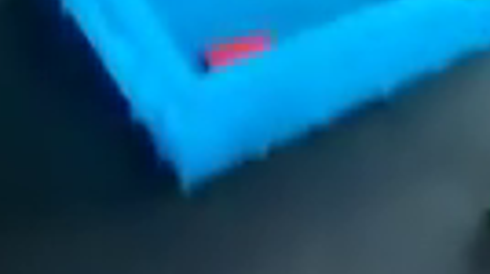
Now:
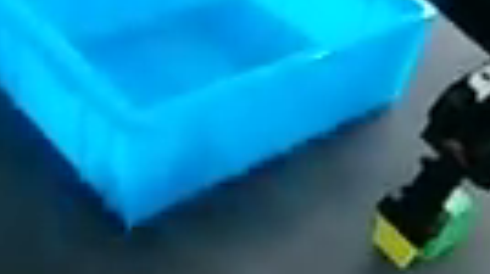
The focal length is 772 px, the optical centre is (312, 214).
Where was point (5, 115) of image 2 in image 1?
[57, 21]
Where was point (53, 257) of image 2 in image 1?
[99, 216]
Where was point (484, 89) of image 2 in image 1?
moved
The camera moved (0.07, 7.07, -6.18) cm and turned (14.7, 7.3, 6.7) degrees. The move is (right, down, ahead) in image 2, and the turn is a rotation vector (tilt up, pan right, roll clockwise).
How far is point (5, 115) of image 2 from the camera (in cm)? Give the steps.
Same point in image 1: (57, 21)
Lens distortion: too large to triangulate
Depth ≈ 41.6 cm
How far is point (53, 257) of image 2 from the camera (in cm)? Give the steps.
Same point in image 1: (99, 216)
Lens distortion: too large to triangulate
Depth ≈ 35.0 cm
